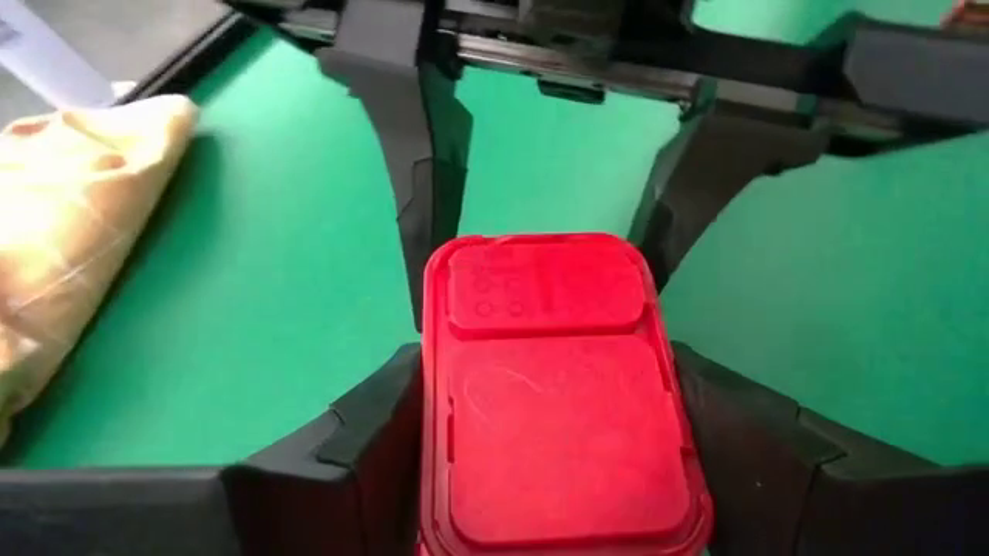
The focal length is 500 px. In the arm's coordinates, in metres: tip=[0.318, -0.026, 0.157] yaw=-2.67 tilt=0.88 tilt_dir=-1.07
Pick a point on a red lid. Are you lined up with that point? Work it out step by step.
Red lid: at (557, 388)
Going straight down, the gripper lands at: (545, 369)
Gap right in the picture ≈ 0.001 m
Gap up in the picture ≈ -0.009 m
Picture right, in the arm's axes = (cos(yaw), sin(yaw)) = (cos(-2.67), sin(-2.67)) = (-0.891, -0.454)
Picture up, in the arm's axes = (-sin(yaw), cos(yaw)) = (0.454, -0.891)
Move = gap right × picture right + gap up × picture up = 0.001 × (-0.891, -0.454) + (-0.009) × (0.454, -0.891) = (-0.005, 0.008) m
Target = tip + move = (0.318, -0.026) + (-0.005, 0.008) = (0.313, -0.018) m
Distance to move = √((-0.005)² + 0.008²) = 0.009 m
Lined up (within 0.02 m)? 0.009 < 0.02, so yes
